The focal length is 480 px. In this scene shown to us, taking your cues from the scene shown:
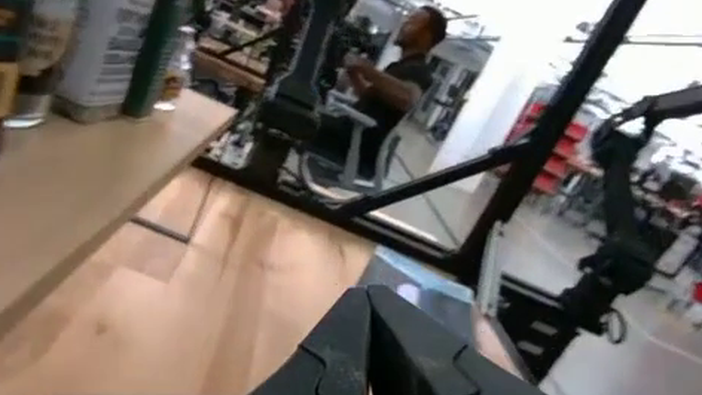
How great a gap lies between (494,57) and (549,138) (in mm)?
3516

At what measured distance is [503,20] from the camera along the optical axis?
3.94 m

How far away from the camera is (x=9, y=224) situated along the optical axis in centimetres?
13.3

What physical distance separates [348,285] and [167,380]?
0.929 feet

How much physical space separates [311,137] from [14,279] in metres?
0.63

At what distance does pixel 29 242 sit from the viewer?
12.9 cm

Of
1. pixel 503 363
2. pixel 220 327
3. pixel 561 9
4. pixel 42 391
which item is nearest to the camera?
pixel 42 391

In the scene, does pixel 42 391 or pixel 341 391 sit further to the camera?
pixel 42 391

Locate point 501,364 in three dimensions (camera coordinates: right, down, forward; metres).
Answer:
(0.173, 0.193, 0.556)

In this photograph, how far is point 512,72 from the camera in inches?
157.31

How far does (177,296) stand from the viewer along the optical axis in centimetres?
38.2

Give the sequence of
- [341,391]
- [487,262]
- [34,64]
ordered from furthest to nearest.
[487,262] > [34,64] > [341,391]

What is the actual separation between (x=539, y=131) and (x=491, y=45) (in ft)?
11.52

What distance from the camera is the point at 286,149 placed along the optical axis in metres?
0.74

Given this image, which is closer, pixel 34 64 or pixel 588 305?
pixel 34 64

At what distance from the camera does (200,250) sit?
46.8cm

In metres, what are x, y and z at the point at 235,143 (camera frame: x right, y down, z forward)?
(-0.192, -0.089, 0.793)

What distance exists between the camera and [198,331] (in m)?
0.35

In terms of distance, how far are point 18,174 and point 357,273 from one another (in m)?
0.46

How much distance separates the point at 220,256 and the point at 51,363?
220 mm

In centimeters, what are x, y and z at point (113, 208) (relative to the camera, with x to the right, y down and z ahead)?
(-8.7, 0.4, 16.9)

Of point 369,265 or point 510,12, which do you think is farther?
point 510,12

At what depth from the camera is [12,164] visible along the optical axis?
0.17m
